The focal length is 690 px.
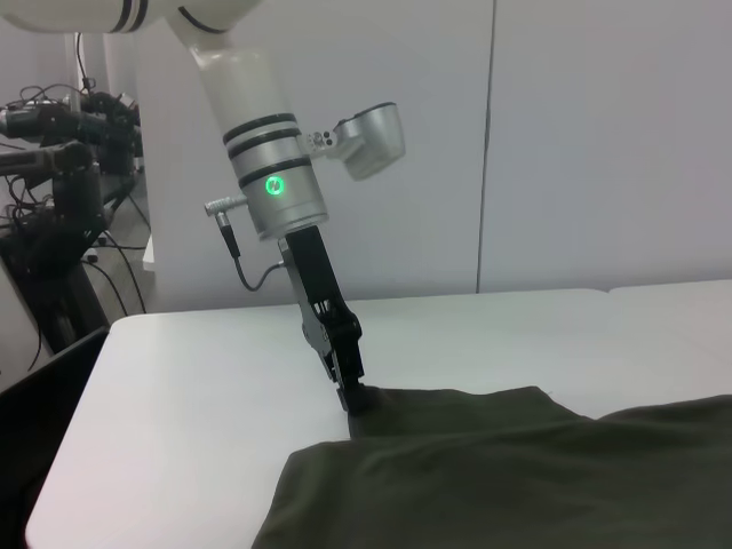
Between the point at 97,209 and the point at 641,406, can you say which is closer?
the point at 641,406

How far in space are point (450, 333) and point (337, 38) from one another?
34.7 cm

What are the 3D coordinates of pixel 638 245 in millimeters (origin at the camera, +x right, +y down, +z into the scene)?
(348, -42, 914)

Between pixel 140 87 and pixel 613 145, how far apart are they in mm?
563

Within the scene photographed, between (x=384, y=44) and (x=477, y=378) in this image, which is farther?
(x=384, y=44)

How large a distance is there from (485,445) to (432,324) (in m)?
0.28

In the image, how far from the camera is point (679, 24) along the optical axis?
0.84m

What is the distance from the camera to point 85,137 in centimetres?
143.0

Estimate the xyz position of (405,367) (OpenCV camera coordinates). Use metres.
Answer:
(0.031, 0.086, 0.657)

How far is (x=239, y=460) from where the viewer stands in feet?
1.66

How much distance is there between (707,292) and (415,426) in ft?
1.74

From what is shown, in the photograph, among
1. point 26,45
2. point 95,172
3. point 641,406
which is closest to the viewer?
point 641,406

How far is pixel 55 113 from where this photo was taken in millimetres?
1400

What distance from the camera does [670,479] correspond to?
1.544 feet

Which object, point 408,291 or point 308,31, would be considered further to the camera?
point 408,291

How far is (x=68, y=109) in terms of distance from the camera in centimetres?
143.3

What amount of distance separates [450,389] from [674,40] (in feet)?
1.76

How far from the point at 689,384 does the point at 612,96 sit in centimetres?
38.5

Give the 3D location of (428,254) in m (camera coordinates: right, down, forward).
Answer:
(0.070, -0.029, 0.866)

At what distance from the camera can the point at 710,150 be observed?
893mm

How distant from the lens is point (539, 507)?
0.43 meters

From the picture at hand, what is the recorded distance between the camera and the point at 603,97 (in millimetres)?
845

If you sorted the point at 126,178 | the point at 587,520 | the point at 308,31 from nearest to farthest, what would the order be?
the point at 587,520 → the point at 308,31 → the point at 126,178
